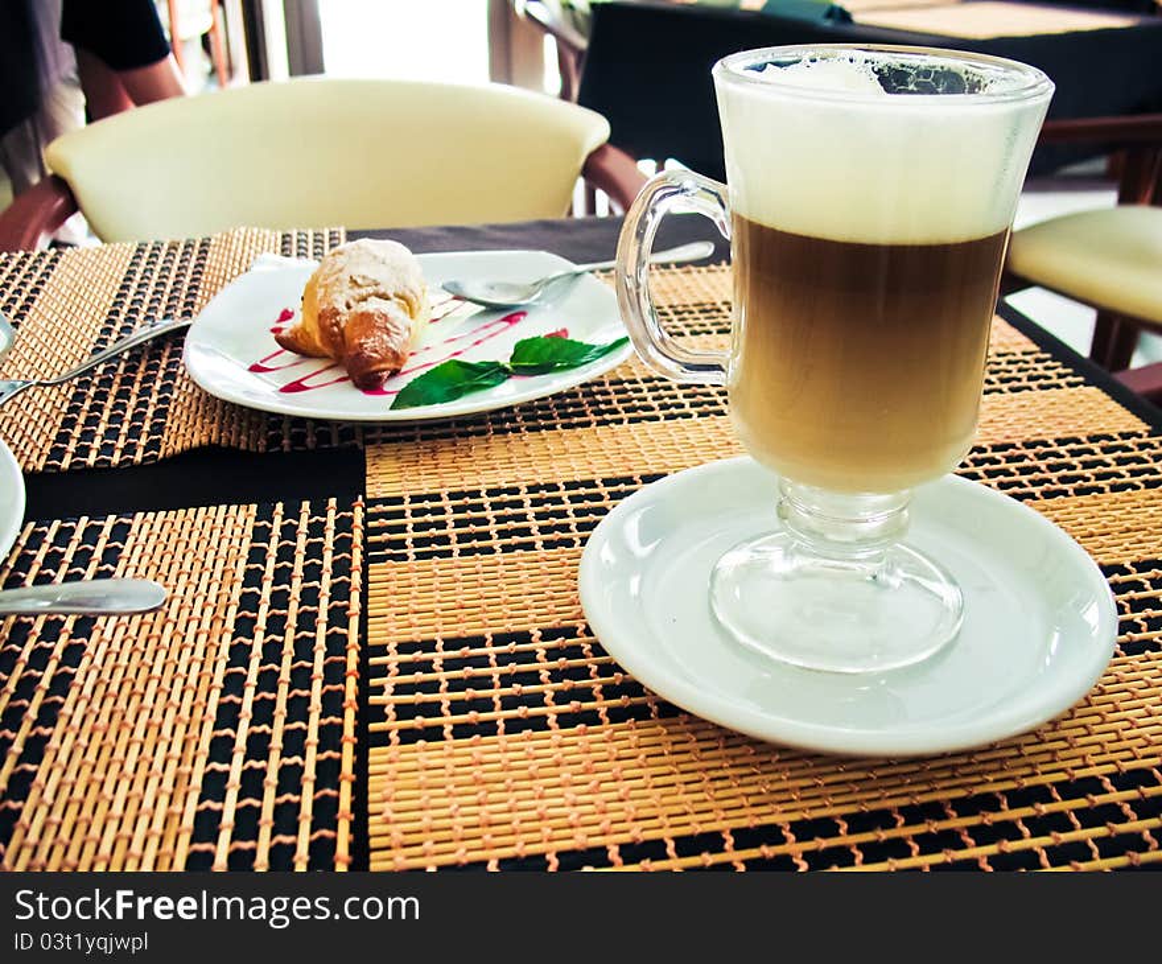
Query: which is nearer, the croissant pastry or the white plate at (853, 715)
[a] the white plate [b] the croissant pastry
Result: [a] the white plate
Query: what is distance of the silver spoon at (548, 281) to the camera
[a] 17 cm [b] 34 cm [c] 69 cm [d] 140 cm
Result: [c] 69 cm
Query: how far is the white plate at (853, 715) from pixel (960, 262) in real life
[a] 14 cm [b] 28 cm [c] 55 cm
Result: [a] 14 cm
